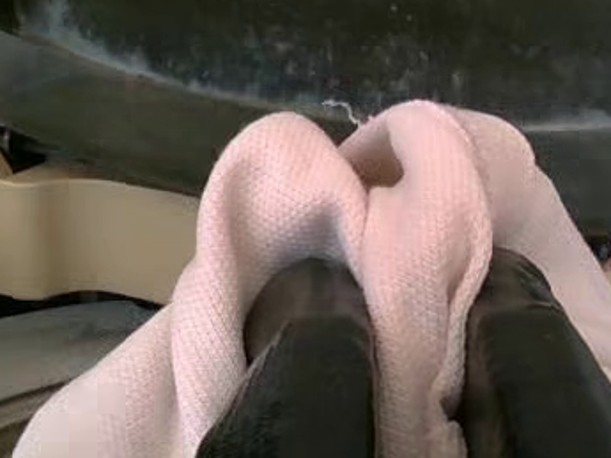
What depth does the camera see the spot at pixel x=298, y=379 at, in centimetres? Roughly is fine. roughly 6 cm
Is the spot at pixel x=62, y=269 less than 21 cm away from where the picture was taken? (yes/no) no
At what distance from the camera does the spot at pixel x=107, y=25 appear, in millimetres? roughly 347 mm
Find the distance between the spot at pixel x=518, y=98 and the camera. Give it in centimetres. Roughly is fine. roughly 30 cm
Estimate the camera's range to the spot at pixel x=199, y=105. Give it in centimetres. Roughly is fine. roughly 34 cm
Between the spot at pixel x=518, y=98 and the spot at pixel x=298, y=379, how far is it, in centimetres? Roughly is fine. roughly 26 cm
